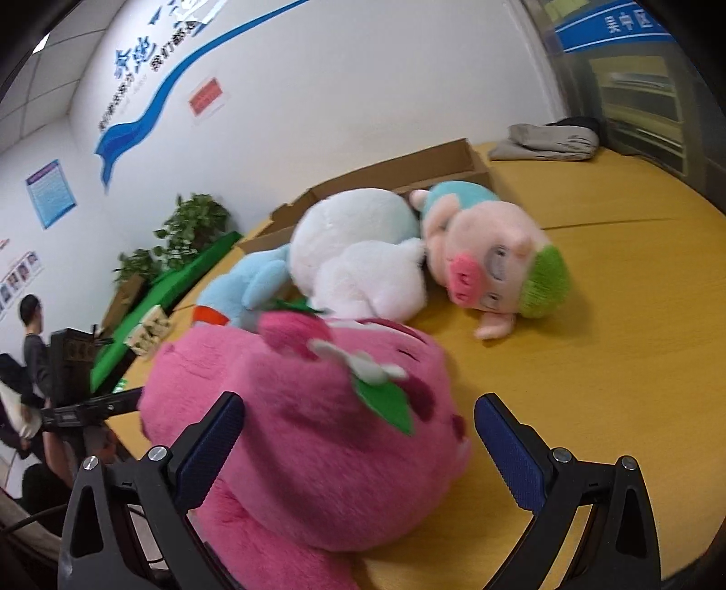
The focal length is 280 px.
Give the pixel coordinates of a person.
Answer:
(32, 345)

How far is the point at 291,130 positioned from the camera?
1.00 m

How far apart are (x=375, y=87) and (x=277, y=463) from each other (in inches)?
45.71

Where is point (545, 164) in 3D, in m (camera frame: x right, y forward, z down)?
(0.439, 0.478, -0.352)

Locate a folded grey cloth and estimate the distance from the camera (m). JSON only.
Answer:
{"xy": [549, 141], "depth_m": 0.497}

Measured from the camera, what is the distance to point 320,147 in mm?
1030

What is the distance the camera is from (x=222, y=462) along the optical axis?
0.08m

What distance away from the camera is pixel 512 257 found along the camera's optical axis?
0.17 m

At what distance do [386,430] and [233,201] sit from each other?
155.1 cm

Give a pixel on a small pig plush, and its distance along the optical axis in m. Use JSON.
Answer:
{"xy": [495, 259], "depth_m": 0.177}

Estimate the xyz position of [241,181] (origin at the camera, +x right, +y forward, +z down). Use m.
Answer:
(-0.605, 1.225, -0.680)

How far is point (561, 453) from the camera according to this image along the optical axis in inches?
2.37

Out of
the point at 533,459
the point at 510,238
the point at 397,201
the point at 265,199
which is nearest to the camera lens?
the point at 533,459

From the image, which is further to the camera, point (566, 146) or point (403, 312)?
point (566, 146)

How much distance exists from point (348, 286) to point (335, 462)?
16.2 centimetres

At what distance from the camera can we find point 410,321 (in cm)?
26.0

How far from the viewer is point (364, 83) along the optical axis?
0.80m

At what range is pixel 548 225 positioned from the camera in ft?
0.97

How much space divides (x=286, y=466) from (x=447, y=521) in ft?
0.33

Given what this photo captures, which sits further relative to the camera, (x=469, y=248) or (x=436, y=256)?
(x=436, y=256)
